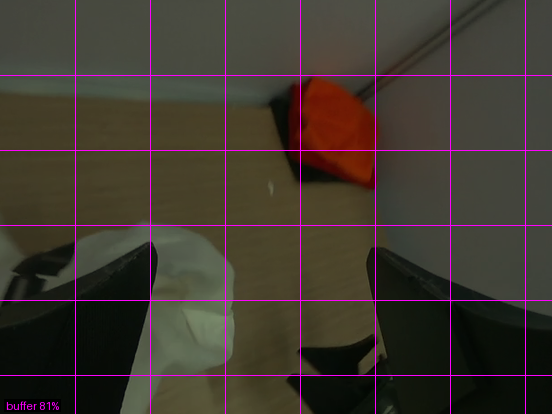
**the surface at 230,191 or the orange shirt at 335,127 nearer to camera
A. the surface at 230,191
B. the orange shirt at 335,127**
A

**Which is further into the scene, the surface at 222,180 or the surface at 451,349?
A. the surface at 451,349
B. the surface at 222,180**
B

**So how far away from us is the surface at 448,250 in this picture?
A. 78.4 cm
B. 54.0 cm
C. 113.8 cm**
A

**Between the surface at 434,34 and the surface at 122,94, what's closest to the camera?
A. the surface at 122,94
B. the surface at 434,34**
A

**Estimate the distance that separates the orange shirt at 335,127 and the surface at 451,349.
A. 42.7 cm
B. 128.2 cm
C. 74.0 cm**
C

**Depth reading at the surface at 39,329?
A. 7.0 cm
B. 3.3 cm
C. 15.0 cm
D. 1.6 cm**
A

